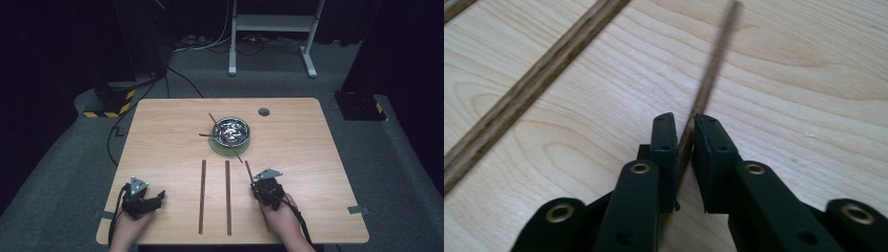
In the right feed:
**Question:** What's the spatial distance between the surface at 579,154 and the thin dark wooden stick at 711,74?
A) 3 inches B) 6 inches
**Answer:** A

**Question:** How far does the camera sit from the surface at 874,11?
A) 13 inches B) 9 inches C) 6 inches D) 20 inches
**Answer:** C

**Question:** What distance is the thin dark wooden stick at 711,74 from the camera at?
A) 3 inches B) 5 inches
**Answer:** B

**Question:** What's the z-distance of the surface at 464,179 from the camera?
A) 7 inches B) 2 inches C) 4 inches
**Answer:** C

